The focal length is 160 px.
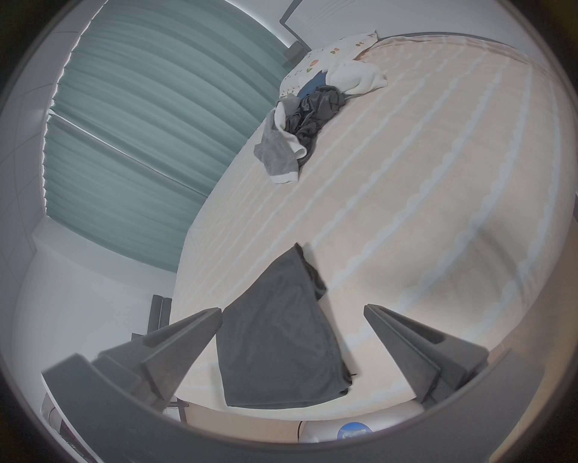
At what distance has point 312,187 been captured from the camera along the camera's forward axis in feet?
1.059

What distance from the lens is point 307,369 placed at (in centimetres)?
16.0

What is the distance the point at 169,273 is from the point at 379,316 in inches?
119.30

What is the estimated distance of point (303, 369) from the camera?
163 millimetres

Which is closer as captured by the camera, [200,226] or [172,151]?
[200,226]

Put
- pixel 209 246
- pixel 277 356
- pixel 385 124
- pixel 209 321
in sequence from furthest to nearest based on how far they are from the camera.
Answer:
pixel 209 246 → pixel 385 124 → pixel 277 356 → pixel 209 321

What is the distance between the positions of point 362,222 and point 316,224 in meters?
0.085

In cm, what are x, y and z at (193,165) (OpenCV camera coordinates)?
(-99.5, -69.3, 139.1)

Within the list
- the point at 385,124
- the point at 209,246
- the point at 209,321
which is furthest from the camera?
the point at 209,246

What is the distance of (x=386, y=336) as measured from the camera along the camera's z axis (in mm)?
63

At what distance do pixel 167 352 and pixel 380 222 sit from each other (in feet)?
0.776

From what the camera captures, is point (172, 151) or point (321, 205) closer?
point (321, 205)

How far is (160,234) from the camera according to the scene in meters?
1.774

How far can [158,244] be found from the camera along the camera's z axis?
1.844 meters

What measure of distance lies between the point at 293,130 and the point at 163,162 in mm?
1636

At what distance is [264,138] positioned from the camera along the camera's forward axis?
1.266 ft

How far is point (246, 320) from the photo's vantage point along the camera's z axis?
0.267 meters

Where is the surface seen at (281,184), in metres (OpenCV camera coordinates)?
(-0.019, -0.131, 0.418)

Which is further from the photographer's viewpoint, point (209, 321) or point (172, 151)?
point (172, 151)

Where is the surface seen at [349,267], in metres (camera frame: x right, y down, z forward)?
(0.082, 0.048, 0.202)

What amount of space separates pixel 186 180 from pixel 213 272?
4.737 feet

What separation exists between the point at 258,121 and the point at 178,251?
2.081 metres

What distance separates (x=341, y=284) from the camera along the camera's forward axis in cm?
20.0
